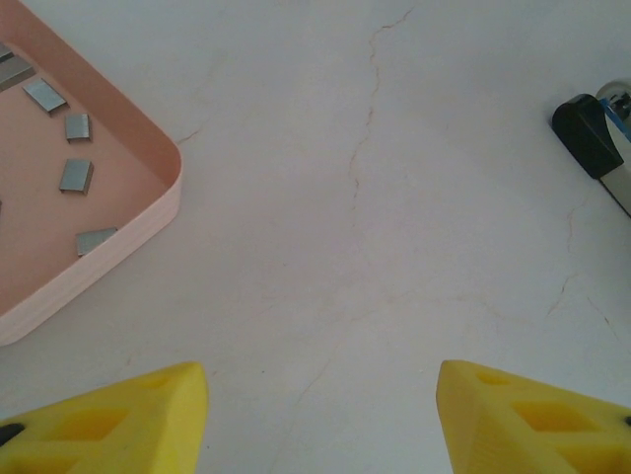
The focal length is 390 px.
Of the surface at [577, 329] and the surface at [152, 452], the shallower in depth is the surface at [152, 452].
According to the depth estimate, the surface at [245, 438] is 186 mm from the camera.
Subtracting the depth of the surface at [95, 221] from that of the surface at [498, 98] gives 109 mm.
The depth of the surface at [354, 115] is 280 mm.
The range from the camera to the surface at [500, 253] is 259 mm.
